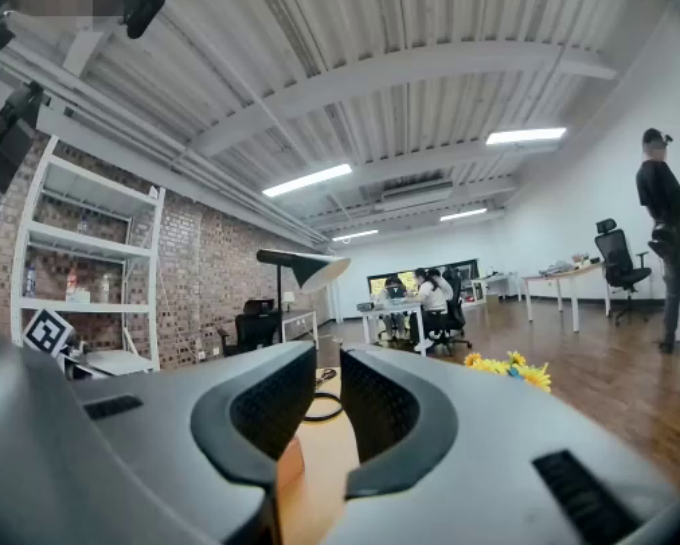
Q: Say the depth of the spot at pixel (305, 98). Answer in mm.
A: Roughly 1375 millimetres.
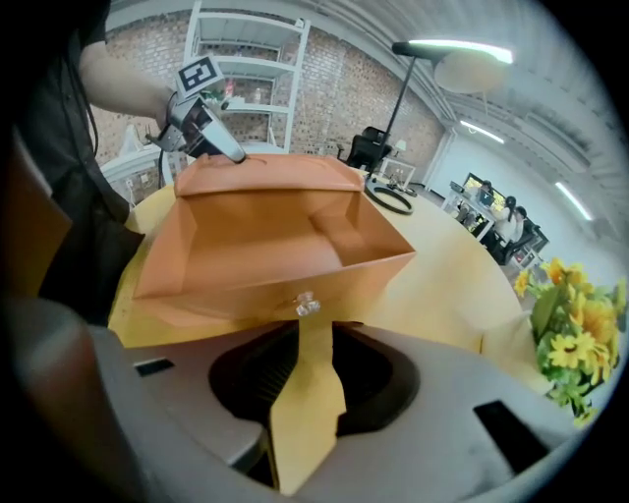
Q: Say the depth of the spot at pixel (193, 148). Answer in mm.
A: Roughly 190 millimetres.
